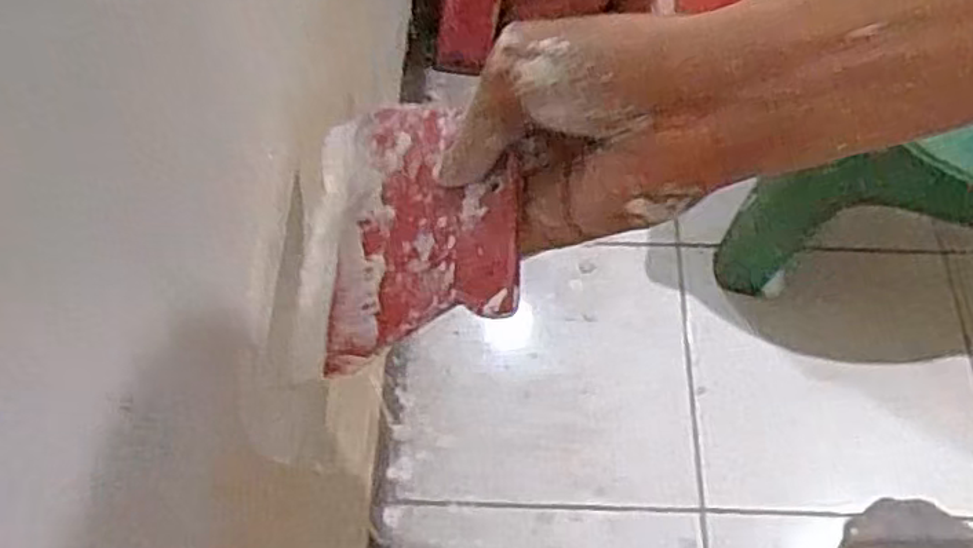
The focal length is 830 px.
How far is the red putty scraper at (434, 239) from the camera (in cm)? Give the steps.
Opposite edges: (384, 107), (348, 371)
Physical size ≈ 10.7 cm
Size in pixels = √((384 − 348)² + (371 − 107)²) = 266 px
Distance = focal length × physical size / size in pixels = 830 × 10.7 / 266 = 33.4 cm
